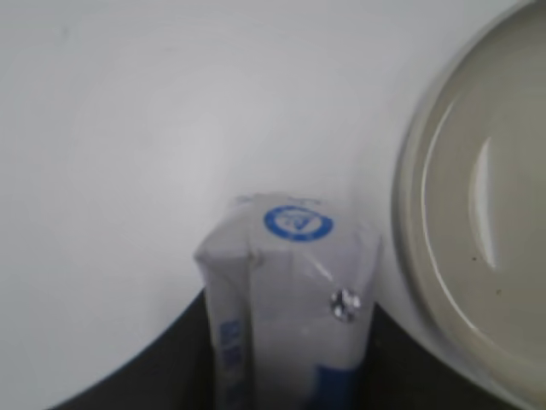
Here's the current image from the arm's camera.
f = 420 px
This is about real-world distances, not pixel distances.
Euclidean point 91,193–point 55,134 = 3.2 centimeters.
estimated 3D distance, point 178,176 to point 43,204 = 6.3 centimeters.
point 91,193 range from camera = 19.7 centimeters.
estimated depth of point 185,264 = 19.7 centimeters.
point 31,69 depth estimate = 19.7 centimeters.
point 55,134 range from camera = 19.7 centimeters.
point 178,176 z distance from camera = 19.9 centimeters.
